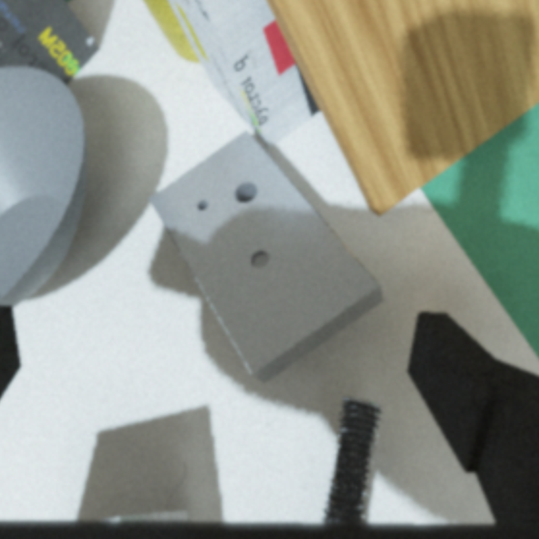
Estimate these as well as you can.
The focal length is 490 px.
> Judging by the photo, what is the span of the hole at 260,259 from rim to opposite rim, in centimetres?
0.7 cm
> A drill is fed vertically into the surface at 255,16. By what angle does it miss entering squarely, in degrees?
90°
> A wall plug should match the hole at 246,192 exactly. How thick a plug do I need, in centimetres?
0.9 cm
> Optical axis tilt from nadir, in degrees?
27°
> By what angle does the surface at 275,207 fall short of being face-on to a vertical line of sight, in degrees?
0°
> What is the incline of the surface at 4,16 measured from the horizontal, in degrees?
90°
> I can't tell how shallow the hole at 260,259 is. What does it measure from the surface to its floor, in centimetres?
0.3 cm
